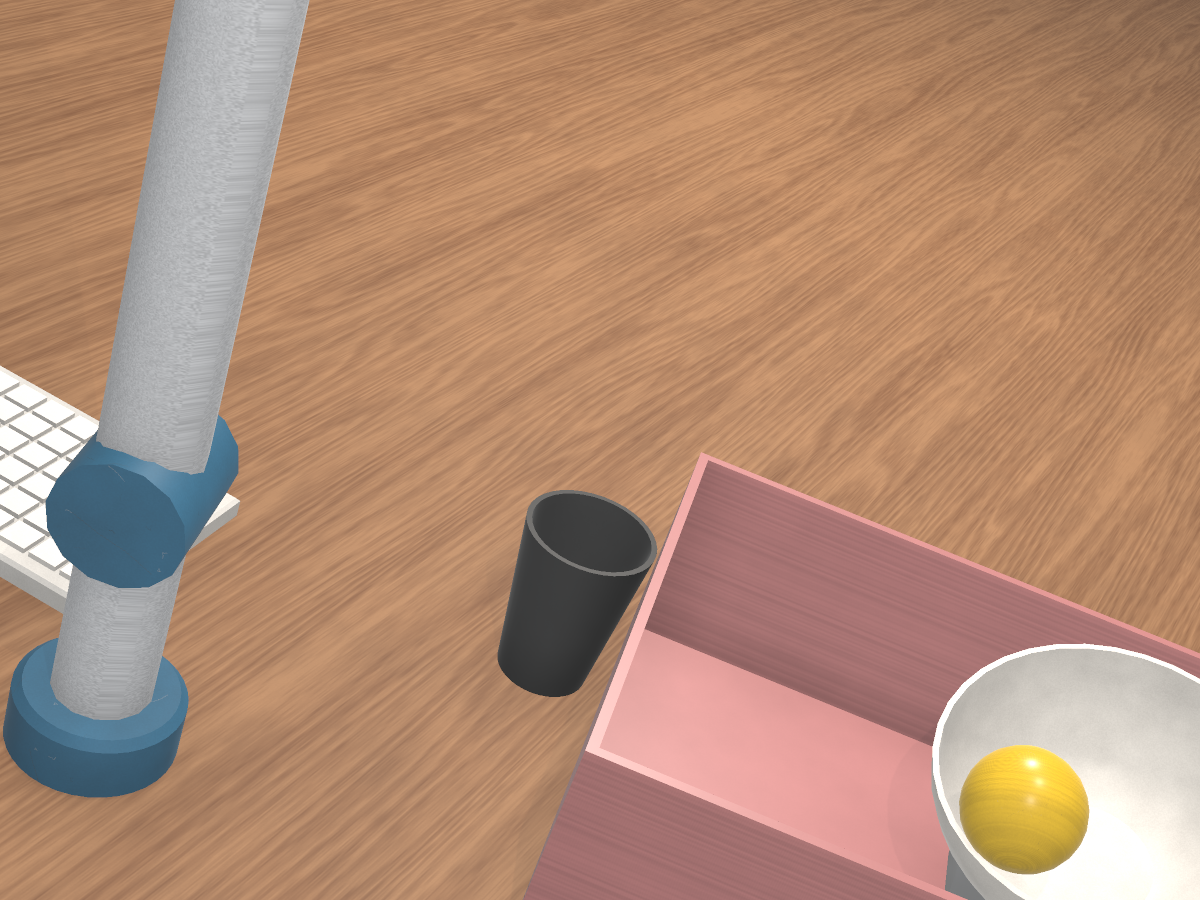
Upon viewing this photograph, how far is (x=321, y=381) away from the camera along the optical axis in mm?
1135

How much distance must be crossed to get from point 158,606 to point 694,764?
30.6 centimetres

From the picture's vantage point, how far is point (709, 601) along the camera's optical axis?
3.295 ft

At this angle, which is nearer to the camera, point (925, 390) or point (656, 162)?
point (925, 390)

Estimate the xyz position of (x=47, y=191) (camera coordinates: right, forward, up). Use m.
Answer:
(-0.370, 1.223, 0.173)

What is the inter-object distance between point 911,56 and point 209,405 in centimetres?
149.0

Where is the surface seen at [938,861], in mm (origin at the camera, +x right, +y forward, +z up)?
(174, 938, -211)

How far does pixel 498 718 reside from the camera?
92.9 centimetres

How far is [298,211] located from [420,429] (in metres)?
0.26

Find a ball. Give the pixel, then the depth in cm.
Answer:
(1024,809), 79.0 cm

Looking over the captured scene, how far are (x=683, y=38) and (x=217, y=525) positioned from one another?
1045mm

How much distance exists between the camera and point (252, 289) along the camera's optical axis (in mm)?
1200

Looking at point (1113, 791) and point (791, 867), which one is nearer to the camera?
point (791, 867)

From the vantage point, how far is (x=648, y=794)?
0.75 m

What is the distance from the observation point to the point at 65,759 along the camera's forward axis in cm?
78.6

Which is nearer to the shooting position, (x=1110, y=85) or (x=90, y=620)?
(x=90, y=620)

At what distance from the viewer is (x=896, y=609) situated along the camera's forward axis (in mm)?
979

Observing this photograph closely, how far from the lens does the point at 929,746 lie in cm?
101.5
